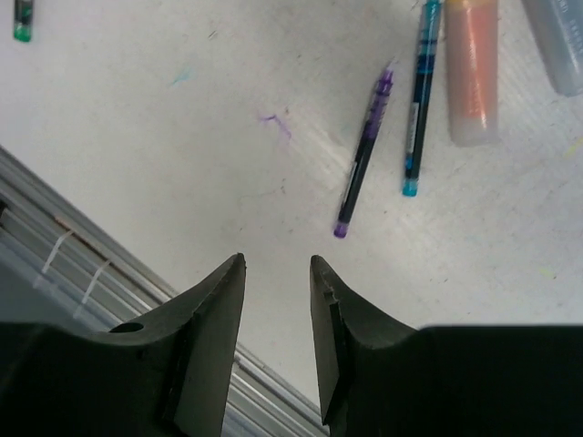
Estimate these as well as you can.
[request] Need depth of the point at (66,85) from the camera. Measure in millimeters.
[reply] About 269 mm
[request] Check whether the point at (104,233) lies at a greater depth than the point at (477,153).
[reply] Yes
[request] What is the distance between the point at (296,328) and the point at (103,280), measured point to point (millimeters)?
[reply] About 206 mm
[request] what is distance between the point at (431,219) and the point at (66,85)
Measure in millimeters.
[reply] About 289 mm
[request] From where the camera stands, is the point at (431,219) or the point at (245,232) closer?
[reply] The point at (431,219)
